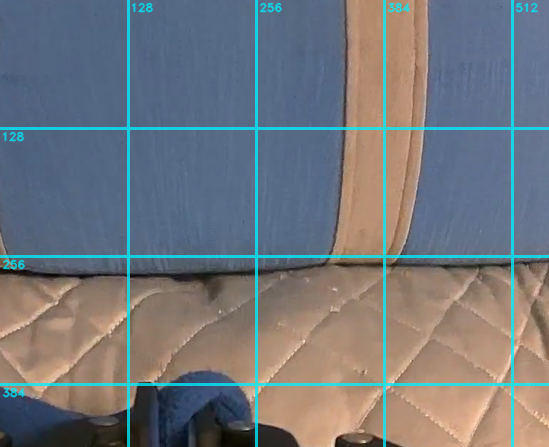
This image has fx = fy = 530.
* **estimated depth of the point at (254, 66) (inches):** 9.3
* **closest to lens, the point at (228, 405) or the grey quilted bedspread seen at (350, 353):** point at (228, 405)
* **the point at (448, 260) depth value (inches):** 11.9
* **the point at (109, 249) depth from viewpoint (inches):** 10.4
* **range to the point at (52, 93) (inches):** 8.9
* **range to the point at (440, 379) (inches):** 9.1
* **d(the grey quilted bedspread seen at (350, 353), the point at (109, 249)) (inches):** 5.1
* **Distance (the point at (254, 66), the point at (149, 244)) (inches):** 4.0
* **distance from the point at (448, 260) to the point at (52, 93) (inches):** 9.1
